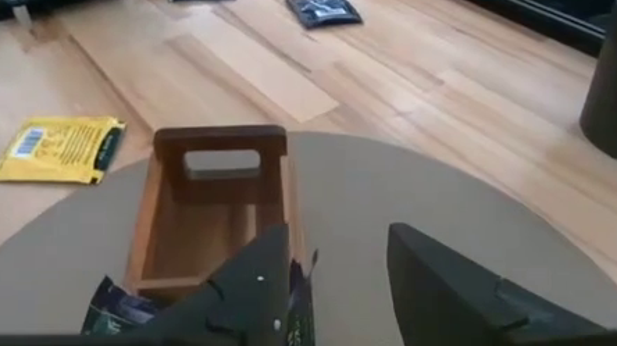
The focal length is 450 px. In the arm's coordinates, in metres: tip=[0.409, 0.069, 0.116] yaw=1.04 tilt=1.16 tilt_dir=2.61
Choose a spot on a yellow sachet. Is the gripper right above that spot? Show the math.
Yellow sachet: pixel (61, 149)
Spot straight below the gripper: below the picture
Offset right in the picture ≈ -0.176 m
Offset up in the picture ≈ 0.165 m
Picture right, in the arm's axes = (cos(yaw), sin(yaw)) = (cos(1.04), sin(1.04)) = (0.506, 0.862)
Picture up, in the arm's axes = (-sin(yaw), cos(yaw)) = (-0.862, 0.506)
Move = offset right × picture right + offset up × picture up = -0.176 × (0.506, 0.862) + 0.165 × (-0.862, 0.506) = (-0.231, -0.068) m
Target = tip + move = (0.409, 0.069) + (-0.231, -0.068) = (0.178, 0.001) m
Distance to move = √((-0.231)² + (-0.068)²) = 0.241 m
Lined up (within 0.02 m)? 0.241 ≥ 0.02, so no
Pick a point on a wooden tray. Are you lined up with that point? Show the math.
Wooden tray: pixel (213, 202)
Spot straight below the gripper: below the picture
Offset right in the picture ≈ -0.062 m
Offset up in the picture ≈ 0.110 m
Picture right, in the arm's axes = (cos(yaw), sin(yaw)) = (cos(1.04), sin(1.04)) = (0.506, 0.862)
Picture up, in the arm's axes = (-sin(yaw), cos(yaw)) = (-0.862, 0.506)
Move = offset right × picture right + offset up × picture up = -0.062 × (0.506, 0.862) + 0.110 × (-0.862, 0.506) = (-0.126, 0.002) m
Target = tip + move = (0.409, 0.069) + (-0.126, 0.002) = (0.283, 0.071) m
Distance to move = √((-0.126)² + 0.002²) = 0.126 m
Lined up (within 0.02 m)? 0.126 ≥ 0.02, so no
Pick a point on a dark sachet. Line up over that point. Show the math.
Dark sachet: pixel (321, 9)
Spot straight below the gripper: below the picture
Offset right in the picture ≈ 0.011 m
Offset up in the picture ≈ 0.389 m
Picture right, in the arm's axes = (cos(yaw), sin(yaw)) = (cos(1.04), sin(1.04)) = (0.506, 0.862)
Picture up, in the arm's axes = (-sin(yaw), cos(yaw)) = (-0.862, 0.506)
Move = offset right × picture right + offset up × picture up = 0.011 × (0.506, 0.862) + 0.389 × (-0.862, 0.506) = (-0.330, 0.206) m
Target = tip + move = (0.409, 0.069) + (-0.330, 0.206) = (0.079, 0.275) m
Distance to move = √((-0.330)² + 0.206²) = 0.389 m
Lined up before the move (within 0.02 m)? 0.389 ≥ 0.02, so no
